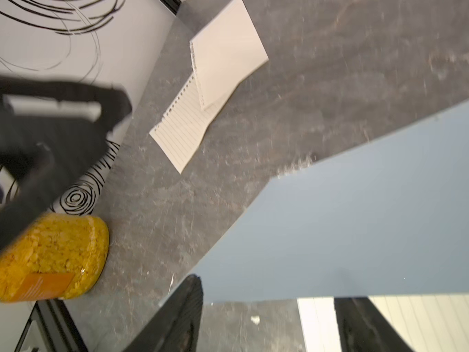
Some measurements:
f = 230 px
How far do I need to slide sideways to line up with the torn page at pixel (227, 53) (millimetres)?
left by 77 millimetres

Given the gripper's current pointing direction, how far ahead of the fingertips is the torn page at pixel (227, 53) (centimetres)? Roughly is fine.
about 39 centimetres

